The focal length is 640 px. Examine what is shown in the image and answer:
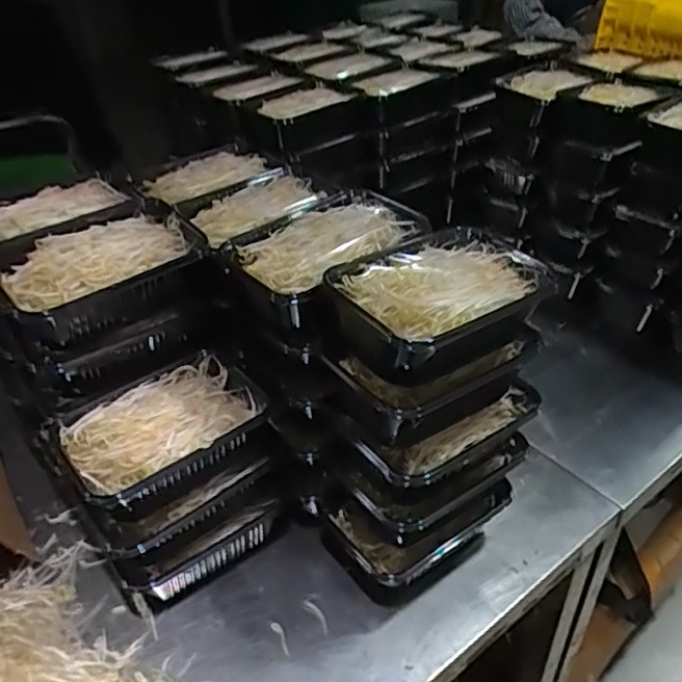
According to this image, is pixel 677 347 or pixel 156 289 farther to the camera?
pixel 677 347

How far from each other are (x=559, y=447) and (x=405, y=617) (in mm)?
309

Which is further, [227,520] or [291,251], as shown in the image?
[227,520]

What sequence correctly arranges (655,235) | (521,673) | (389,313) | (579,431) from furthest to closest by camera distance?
(521,673) > (655,235) > (579,431) > (389,313)

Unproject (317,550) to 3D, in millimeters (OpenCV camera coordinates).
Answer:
(-25, 225, 695)

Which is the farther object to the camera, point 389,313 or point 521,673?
point 521,673

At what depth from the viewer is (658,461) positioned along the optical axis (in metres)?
0.786

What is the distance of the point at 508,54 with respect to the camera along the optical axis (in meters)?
1.232

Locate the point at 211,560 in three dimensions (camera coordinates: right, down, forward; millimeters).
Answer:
(-135, 229, 673)

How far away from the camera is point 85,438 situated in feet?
1.878

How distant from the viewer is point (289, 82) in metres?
1.129

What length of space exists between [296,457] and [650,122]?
2.197ft

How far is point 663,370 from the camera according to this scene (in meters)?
0.973

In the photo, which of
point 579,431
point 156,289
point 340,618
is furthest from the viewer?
point 579,431

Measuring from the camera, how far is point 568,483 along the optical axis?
2.491 ft

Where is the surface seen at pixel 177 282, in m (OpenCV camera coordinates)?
(-0.151, -0.054, 0.591)

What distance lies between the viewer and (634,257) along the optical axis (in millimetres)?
961

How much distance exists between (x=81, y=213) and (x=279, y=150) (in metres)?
0.416

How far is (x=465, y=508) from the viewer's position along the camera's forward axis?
654mm

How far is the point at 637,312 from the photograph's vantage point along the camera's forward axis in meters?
0.991

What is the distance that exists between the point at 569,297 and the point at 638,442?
33.4 cm

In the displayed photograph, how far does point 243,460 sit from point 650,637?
49.51 inches

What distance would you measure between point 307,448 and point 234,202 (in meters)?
0.274
